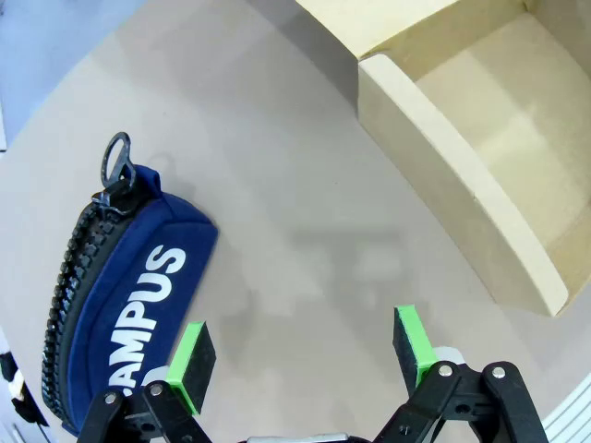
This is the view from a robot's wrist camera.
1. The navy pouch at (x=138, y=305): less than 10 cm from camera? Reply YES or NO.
NO
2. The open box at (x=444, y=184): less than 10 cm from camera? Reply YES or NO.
NO
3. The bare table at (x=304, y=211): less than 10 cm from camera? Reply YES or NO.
NO
